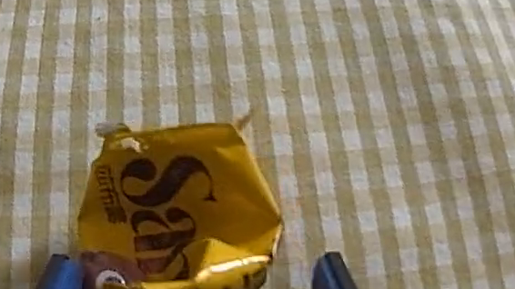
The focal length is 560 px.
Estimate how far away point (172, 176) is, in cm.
12.1
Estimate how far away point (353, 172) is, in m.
0.15
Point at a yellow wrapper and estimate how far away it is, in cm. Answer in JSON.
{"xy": [176, 217], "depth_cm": 12.0}
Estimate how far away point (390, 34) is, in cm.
17.1
